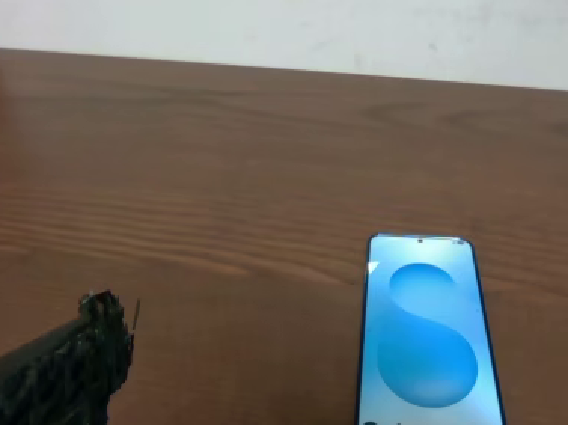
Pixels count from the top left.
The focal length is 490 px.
Operator: The phone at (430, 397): how do the jaws need to move on all three axes to get there?
Options: left by 0.038 meters, up by 0.143 meters, forward by 0.103 meters | left by 0.038 meters, down by 0.143 meters, forward by 0.103 meters | right by 0.038 meters, up by 0.143 meters, forward by 0.103 meters | right by 0.038 meters, down by 0.143 meters, forward by 0.103 meters
Robot: right by 0.038 meters, down by 0.143 meters, forward by 0.103 meters
